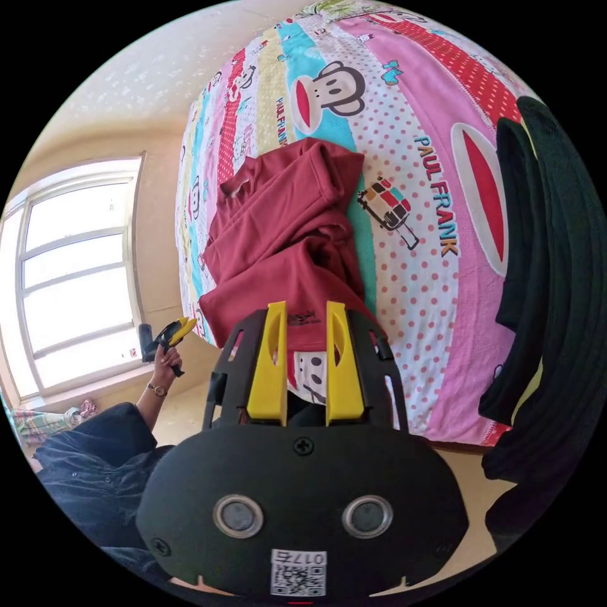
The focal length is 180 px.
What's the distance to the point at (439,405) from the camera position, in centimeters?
Roughly 19.6 cm from the viewpoint.
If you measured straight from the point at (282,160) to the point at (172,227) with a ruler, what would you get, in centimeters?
Estimated: 146.1 cm.
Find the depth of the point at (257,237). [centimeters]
Close to 34.5 cm.
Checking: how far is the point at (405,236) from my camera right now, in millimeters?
Roughly 211 mm from the viewpoint.
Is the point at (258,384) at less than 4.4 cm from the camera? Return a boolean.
false
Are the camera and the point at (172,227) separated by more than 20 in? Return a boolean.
true
